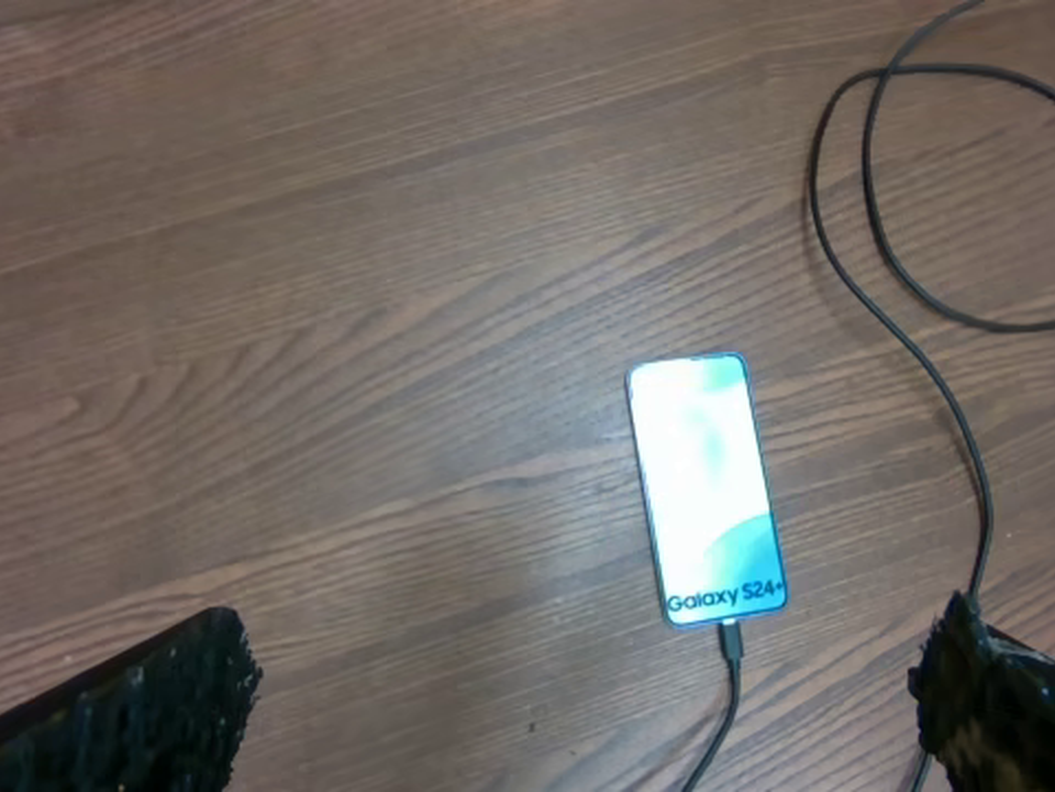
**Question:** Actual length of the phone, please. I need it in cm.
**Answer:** About 15.8 centimeters, I think.

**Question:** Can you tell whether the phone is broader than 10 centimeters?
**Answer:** No.

